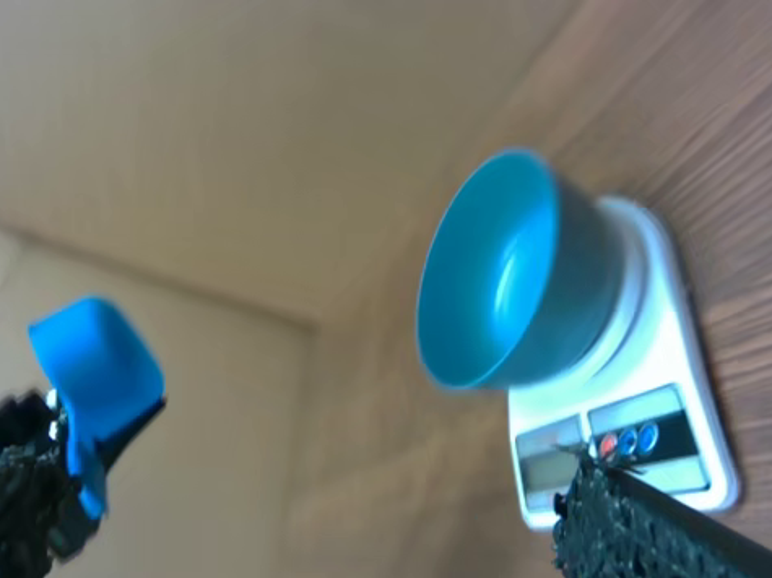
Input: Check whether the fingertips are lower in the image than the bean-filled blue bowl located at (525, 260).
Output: yes
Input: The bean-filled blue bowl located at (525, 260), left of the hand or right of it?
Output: right
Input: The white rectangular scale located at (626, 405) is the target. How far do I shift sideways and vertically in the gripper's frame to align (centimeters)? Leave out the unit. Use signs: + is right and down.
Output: (18.2, 11.9)
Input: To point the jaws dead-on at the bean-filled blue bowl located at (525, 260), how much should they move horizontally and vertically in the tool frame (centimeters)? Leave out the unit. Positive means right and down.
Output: (16.3, 8.0)
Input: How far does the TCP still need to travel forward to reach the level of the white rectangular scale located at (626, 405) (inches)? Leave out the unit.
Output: 7.2
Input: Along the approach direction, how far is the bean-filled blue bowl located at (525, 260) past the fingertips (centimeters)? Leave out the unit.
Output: 31.8
